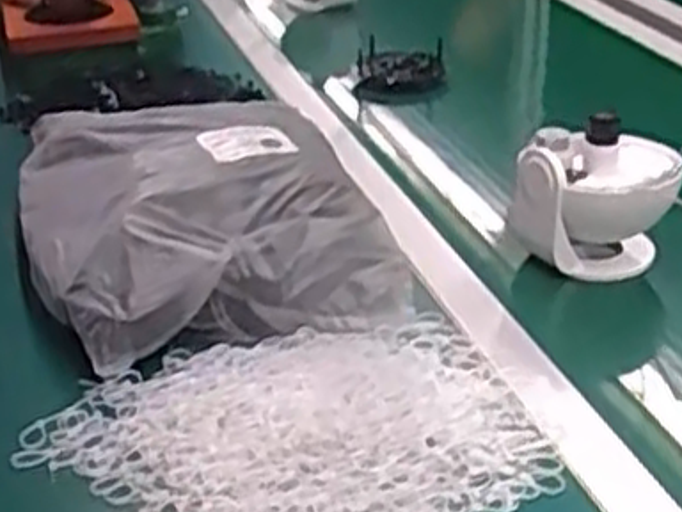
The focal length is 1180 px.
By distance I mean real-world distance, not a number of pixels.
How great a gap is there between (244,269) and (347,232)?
0.306 feet

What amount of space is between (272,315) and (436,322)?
0.370ft

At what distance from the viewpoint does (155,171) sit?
33.99 inches

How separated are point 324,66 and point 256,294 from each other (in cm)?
85.2

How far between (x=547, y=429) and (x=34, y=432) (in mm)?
312

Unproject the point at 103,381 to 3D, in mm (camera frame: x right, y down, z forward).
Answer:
(-152, 80, 749)

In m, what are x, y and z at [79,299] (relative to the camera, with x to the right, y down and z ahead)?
(-0.174, 0.029, 0.777)

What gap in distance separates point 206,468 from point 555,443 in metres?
0.204

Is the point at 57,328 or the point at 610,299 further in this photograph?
the point at 610,299

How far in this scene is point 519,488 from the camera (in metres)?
0.656

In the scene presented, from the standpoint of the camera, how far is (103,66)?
4.269ft

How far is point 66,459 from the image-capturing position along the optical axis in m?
0.692

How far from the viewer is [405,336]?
31.18 inches

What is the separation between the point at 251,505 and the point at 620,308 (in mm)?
377

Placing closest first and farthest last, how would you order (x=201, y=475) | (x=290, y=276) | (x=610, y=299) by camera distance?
(x=201, y=475)
(x=290, y=276)
(x=610, y=299)

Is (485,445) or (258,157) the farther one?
(258,157)

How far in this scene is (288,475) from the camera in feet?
2.147

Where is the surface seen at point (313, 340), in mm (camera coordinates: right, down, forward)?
(-18, 57, 789)

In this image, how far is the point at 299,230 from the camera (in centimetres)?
83.9

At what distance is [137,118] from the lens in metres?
1.005

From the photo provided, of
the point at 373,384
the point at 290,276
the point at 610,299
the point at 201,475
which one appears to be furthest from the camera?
the point at 610,299

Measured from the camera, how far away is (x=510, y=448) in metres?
0.685

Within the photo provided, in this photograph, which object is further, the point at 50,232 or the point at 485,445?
the point at 50,232
